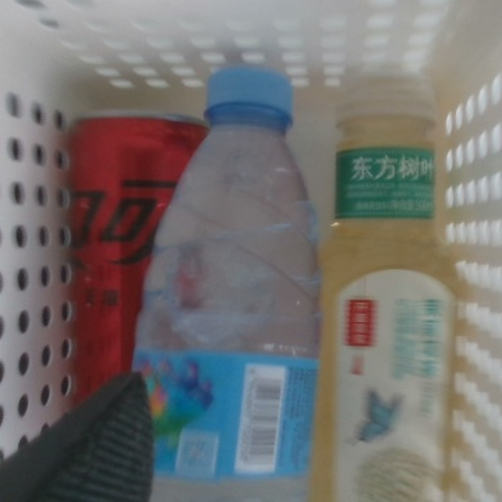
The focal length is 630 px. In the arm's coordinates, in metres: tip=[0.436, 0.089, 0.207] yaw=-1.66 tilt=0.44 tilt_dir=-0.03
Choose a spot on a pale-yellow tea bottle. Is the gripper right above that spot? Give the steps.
Pale-yellow tea bottle: at (391, 307)
Going straight down, the gripper lands at: (354, 350)
Offset right in the image ≈ 0.015 m
Offset up in the image ≈ 0.015 m
Image right, in the arm's axes = (cos(yaw), sin(yaw)) = (cos(-1.66), sin(-1.66)) = (-0.089, -0.996)
Image up, in the arm's axes = (-sin(yaw), cos(yaw)) = (0.996, -0.089)
Move = offset right · image right + offset up · image up = 0.015 · (-0.089, -0.996) + 0.015 · (0.996, -0.089) = (0.014, -0.016) m
Target = tip + move = (0.436, 0.089) + (0.014, -0.016) = (0.450, 0.073) m
Length of the move = √(0.014² + (-0.016)²) = 0.021 m
Lined up (within 0.02 m)? 0.021 ≥ 0.02, so no
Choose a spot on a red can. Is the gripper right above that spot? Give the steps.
Red can: at (112, 251)
Going straight down, the gripper lands at: (354, 350)
Offset right in the image ≈ -0.090 m
Offset up in the image ≈ 0.040 m
Image right, in the arm's axes = (cos(yaw), sin(yaw)) = (cos(-1.66), sin(-1.66)) = (-0.089, -0.996)
Image up, in the arm's axes = (-sin(yaw), cos(yaw)) = (0.996, -0.089)
Move = offset right · image right + offset up · image up = -0.090 · (-0.089, -0.996) + 0.040 · (0.996, -0.089) = (0.048, 0.086) m
Target = tip + move = (0.436, 0.089) + (0.048, 0.086) = (0.484, 0.175) m
Length of the move = √(0.048² + 0.086²) = 0.098 m
Lined up (within 0.02 m)? 0.098 ≥ 0.02, so no
